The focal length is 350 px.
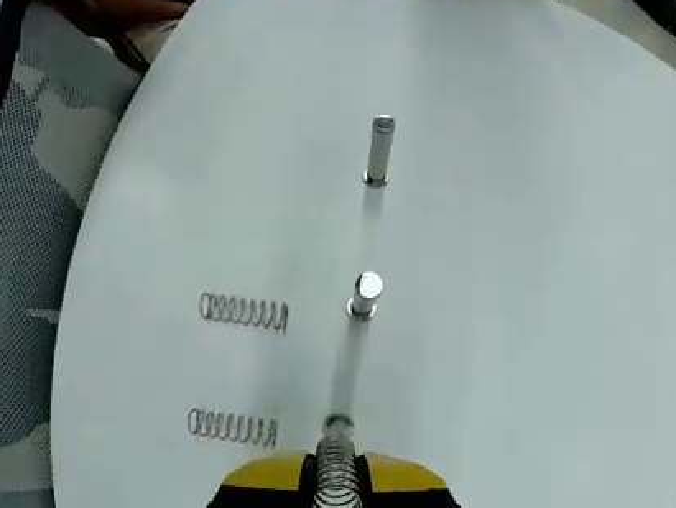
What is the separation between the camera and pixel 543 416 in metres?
0.177

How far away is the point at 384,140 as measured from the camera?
0.181 meters

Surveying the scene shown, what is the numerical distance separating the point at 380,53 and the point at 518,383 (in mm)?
283

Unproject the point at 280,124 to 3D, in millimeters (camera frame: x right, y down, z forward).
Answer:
(-42, -98, 246)

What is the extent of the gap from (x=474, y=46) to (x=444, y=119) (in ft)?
0.400

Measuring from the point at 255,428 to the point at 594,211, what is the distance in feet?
0.963

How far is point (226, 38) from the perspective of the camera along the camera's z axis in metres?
0.289

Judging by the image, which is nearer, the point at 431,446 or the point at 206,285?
the point at 431,446

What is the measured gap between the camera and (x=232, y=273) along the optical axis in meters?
0.208

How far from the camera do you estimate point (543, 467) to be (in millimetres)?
165

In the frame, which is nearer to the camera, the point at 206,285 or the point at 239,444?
the point at 239,444

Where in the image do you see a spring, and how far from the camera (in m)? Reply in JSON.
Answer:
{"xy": [331, 492], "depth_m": 0.085}

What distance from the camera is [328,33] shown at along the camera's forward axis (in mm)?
285

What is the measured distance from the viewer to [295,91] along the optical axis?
0.844ft

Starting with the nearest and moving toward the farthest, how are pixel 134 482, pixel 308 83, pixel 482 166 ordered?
pixel 134 482, pixel 482 166, pixel 308 83

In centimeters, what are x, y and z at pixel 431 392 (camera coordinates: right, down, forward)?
(5.5, 7.8, 18.4)

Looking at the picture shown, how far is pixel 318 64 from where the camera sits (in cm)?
26.8

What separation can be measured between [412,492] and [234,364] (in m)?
0.142
